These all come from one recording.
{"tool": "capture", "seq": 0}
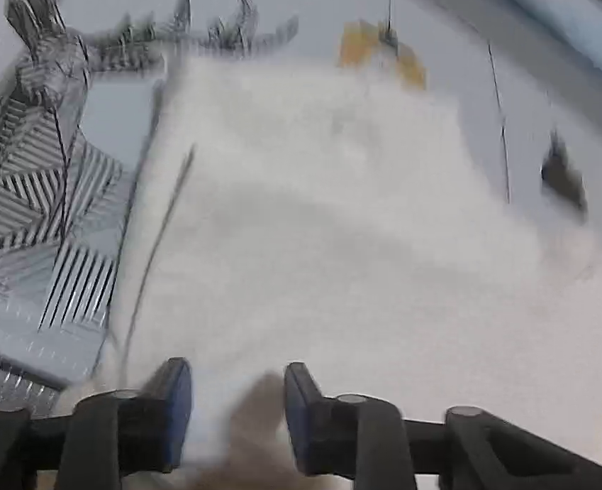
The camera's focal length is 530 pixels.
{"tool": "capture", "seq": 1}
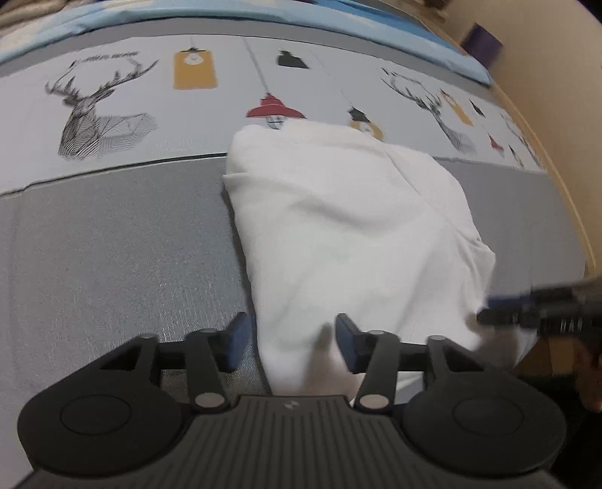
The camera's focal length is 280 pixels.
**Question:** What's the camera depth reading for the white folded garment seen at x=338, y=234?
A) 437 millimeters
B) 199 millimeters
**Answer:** B)

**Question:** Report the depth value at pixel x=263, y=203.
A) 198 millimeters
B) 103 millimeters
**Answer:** A)

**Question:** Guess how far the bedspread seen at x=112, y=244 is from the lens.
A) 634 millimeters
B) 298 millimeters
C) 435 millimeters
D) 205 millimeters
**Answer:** D)

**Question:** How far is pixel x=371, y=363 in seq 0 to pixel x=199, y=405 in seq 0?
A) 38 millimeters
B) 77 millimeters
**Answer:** B)

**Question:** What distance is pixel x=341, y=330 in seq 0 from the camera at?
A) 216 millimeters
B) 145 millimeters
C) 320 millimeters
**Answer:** A)

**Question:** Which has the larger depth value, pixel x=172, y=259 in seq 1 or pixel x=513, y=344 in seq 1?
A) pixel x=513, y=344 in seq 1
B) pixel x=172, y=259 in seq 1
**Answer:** A)

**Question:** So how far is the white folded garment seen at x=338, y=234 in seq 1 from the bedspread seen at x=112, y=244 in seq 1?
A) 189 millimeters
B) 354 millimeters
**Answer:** A)

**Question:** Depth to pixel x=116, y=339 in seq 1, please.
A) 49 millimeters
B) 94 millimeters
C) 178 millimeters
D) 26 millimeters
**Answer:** C)

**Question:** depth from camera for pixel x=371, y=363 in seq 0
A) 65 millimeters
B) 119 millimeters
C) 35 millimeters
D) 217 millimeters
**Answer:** D)

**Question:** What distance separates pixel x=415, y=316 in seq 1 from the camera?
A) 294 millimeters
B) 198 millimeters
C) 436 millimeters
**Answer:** B)

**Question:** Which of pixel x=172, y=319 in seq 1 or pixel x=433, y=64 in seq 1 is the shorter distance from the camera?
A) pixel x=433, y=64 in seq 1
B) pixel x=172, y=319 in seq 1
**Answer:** B)

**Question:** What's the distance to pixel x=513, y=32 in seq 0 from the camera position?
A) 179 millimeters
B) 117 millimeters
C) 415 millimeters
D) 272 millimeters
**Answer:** C)

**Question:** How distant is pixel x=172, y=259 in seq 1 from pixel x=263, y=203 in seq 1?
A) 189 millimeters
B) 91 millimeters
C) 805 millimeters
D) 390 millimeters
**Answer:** B)

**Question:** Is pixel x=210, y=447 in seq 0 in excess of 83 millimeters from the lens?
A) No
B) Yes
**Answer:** B)

